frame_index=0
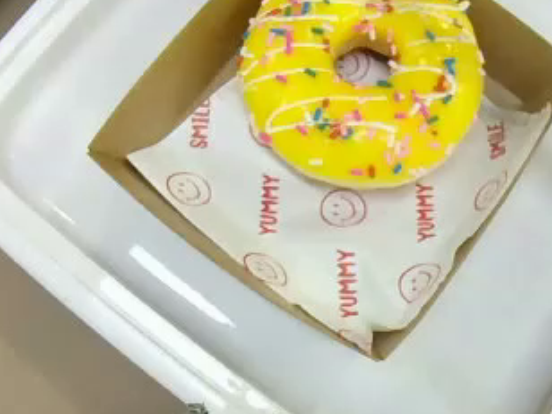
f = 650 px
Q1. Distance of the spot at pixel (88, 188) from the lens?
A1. 25.2 centimetres.

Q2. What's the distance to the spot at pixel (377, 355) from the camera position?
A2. 22.8 centimetres.

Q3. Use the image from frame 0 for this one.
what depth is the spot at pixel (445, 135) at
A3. 22.7 centimetres.

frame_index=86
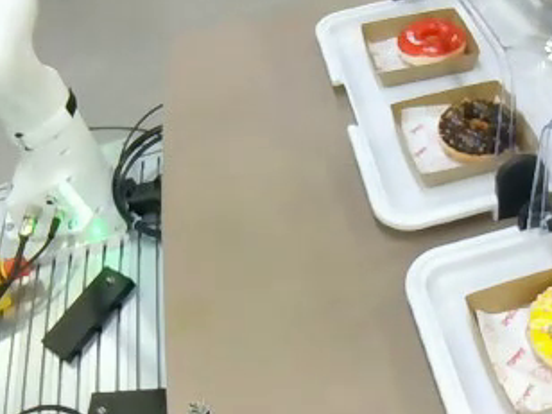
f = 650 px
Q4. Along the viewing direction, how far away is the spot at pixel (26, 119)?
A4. 87.8 centimetres.

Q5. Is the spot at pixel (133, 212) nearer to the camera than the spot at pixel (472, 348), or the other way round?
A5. The spot at pixel (472, 348).

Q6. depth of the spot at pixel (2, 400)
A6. 83.5 centimetres.

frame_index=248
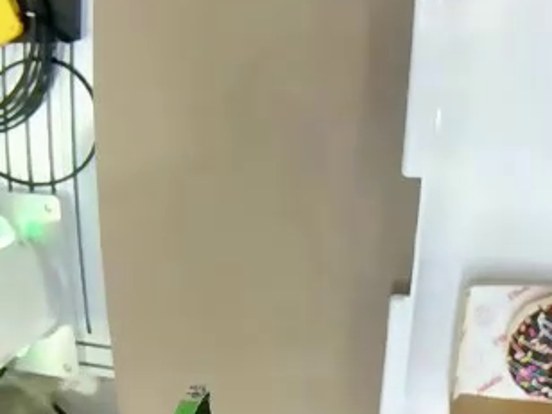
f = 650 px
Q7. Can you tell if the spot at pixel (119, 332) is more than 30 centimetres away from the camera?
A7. Yes.

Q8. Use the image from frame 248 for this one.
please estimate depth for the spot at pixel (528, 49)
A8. 43.5 centimetres.

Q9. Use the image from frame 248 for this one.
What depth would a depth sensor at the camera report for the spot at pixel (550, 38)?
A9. 43.0 centimetres.

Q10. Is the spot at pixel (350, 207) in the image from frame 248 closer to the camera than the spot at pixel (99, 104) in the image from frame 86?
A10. Yes.

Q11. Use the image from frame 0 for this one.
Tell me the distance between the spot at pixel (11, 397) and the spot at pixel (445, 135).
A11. 19.9 centimetres.

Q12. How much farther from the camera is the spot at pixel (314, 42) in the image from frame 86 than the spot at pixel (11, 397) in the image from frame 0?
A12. 71.7 centimetres.

